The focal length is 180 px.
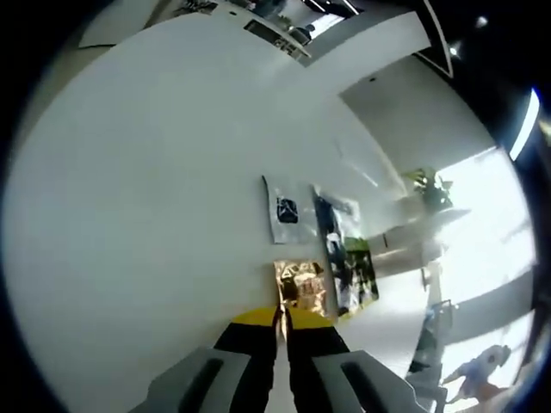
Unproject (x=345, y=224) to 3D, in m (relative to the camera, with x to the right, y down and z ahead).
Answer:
(0.085, 0.001, 0.241)

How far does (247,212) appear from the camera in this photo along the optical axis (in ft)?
0.461

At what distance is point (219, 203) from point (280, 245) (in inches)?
2.39

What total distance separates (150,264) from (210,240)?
0.043 meters

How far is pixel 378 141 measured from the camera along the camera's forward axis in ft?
7.443

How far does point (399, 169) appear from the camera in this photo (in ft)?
6.849

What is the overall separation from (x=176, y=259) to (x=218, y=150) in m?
0.096

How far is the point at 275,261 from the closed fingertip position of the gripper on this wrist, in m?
0.028

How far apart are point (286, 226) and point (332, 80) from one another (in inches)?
104.95

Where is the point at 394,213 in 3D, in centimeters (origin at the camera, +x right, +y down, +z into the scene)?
(40.0, -3.9, 57.0)

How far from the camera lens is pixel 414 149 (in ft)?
6.228

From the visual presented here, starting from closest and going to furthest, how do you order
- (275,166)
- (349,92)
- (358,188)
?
(275,166), (358,188), (349,92)

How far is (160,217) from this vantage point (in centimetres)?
9.3

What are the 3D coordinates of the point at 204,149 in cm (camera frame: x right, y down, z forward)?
(-6.5, -6.1, 13.0)

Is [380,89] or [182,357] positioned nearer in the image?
[182,357]

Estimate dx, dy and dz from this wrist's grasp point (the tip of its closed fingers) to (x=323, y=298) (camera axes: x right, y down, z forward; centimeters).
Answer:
(3.9, 1.7, 3.1)

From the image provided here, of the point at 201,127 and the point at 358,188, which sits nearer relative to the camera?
the point at 201,127

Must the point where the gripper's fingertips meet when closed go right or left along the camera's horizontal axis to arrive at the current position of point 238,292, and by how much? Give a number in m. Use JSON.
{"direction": "left", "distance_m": 0.027}

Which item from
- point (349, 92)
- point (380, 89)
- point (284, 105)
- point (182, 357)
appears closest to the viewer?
point (182, 357)

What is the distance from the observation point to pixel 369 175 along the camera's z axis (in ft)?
1.535

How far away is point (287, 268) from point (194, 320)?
80 millimetres

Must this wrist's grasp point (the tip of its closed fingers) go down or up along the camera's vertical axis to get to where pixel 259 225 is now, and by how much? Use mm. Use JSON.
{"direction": "up", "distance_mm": 49}

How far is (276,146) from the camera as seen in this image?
19.8 centimetres

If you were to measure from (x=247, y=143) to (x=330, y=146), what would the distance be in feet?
0.685

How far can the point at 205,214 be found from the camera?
115mm

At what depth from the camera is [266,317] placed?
93 mm

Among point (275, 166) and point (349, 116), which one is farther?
point (349, 116)
